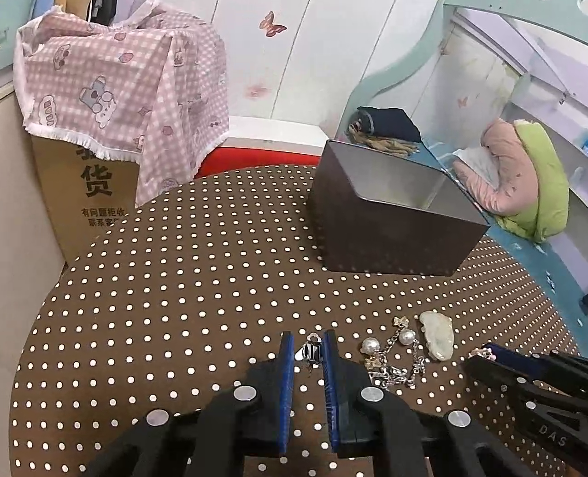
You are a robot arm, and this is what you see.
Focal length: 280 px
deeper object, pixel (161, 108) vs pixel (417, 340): pixel (161, 108)
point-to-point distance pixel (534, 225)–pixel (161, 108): 1.62 m
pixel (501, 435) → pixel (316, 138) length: 1.35 m
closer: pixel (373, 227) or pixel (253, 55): pixel (373, 227)
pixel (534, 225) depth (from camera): 1.08 m
